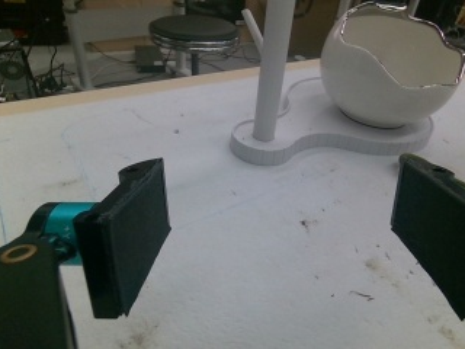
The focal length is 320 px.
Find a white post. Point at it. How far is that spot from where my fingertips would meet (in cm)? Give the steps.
Where the fingertips would meet: pixel (279, 195), depth ≈ 11.4 cm
White post: pixel (276, 54), depth ≈ 24.3 cm
Ahead = object depth − fingertip depth = 24.3 − 11.4 = 12.9 cm
Right of the fingertips ≈ 0.9 cm
Down from the fingertips ≈ -10.0 cm
Total distance = √(ahead² + right² + down²) = √(12.9² + 0.9² + (-10.0)²) = 16.3 cm
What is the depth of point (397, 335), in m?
0.168
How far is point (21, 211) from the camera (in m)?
0.208
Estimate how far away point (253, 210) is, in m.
0.233
